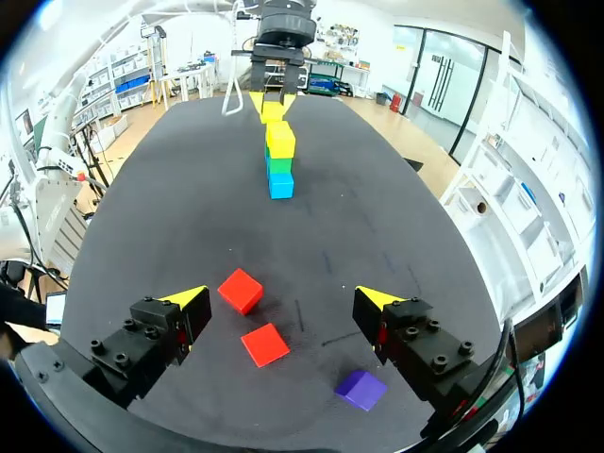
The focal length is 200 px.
Along the optical axis, the point at (413,121) is offset behind the point at (201,369) by 130.4 in.
The point at (424,96) sits deeper in the scene than the point at (260,125), by 99.4 in.
The point at (414,257) appears at a camera distance of 9.6 in.
The 3D distance between the point at (368,108) and the point at (424,96) comes to 57.6 in.
The z-distance from the camera to the point at (208,123) is 18.0 in.
